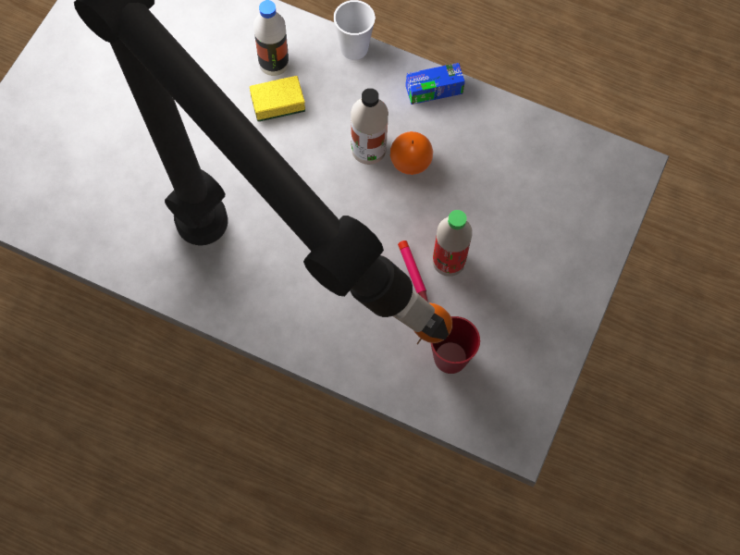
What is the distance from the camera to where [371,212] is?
6.711 feet

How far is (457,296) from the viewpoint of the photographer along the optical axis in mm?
1985

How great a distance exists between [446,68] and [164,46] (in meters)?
0.784

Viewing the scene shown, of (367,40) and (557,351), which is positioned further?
(367,40)

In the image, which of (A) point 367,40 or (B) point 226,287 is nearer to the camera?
(B) point 226,287

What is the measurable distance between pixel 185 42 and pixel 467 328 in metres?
0.808

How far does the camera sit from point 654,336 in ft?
9.238

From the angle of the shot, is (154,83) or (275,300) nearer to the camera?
(154,83)

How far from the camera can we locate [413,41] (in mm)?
3138

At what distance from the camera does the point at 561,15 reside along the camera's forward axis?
3178 millimetres

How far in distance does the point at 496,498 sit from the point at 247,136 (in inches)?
58.13

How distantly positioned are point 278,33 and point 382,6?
120.4 cm

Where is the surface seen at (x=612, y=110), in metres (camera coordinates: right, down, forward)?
(0.662, -0.455, 3.062)

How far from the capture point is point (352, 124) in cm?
198.4

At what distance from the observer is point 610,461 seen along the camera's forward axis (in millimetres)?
2693

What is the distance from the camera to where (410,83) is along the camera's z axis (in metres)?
2.097

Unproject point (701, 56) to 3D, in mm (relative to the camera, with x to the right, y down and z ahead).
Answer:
(924, -615, 3131)
